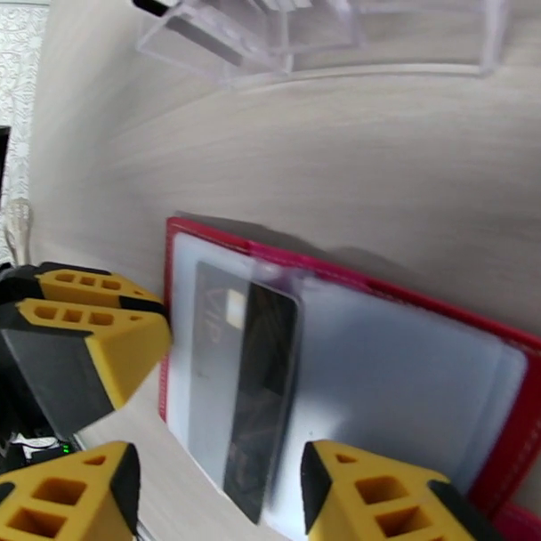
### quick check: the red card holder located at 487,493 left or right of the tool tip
Right!

